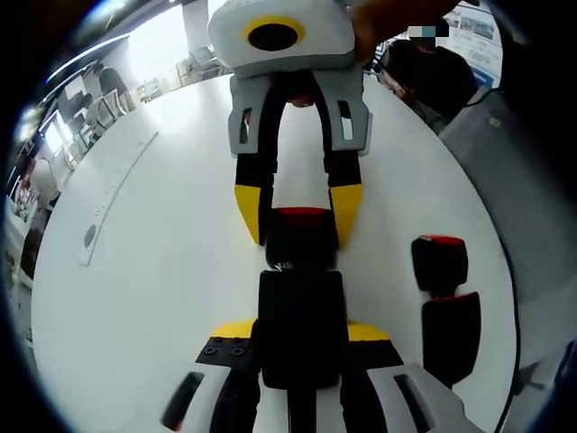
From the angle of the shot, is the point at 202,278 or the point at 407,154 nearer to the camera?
the point at 202,278

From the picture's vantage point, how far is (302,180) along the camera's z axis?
195 mm

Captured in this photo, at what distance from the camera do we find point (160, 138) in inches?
10.72

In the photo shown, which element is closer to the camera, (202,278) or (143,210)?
(202,278)

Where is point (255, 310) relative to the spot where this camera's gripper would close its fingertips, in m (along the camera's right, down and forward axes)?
(-0.035, 0.001, 0.016)

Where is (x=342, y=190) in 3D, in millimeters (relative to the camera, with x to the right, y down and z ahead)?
(29, -26, 122)

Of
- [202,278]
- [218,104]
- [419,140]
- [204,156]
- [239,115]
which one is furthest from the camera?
[218,104]

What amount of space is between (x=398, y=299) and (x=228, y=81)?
687mm

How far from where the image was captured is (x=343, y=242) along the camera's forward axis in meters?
0.140

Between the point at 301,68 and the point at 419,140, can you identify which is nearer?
the point at 301,68

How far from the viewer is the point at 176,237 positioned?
6.38 inches

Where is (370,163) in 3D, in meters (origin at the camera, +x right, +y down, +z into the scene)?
(0.089, -0.082, 0.211)

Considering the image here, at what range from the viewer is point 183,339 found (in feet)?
0.379

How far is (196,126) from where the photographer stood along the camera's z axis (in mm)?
276

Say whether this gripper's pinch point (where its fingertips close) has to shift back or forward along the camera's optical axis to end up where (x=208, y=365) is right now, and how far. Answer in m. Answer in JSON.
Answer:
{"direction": "back", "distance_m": 0.059}

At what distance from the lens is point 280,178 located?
198 millimetres

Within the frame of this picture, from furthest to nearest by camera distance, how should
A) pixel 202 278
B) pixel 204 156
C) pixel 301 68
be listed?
pixel 204 156, pixel 202 278, pixel 301 68

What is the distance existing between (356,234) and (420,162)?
0.552 ft

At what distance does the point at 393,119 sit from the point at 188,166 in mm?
357

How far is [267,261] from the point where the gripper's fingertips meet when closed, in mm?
49

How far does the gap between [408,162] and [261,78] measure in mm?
212

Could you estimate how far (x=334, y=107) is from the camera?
104 millimetres

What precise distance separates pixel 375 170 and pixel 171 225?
236mm

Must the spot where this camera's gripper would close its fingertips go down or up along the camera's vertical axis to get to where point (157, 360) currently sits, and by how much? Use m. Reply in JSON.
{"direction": "down", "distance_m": 0.053}

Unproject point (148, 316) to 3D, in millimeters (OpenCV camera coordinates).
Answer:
(-136, 78, 122)

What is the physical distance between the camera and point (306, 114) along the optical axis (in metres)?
0.278

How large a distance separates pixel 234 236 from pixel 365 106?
146 millimetres
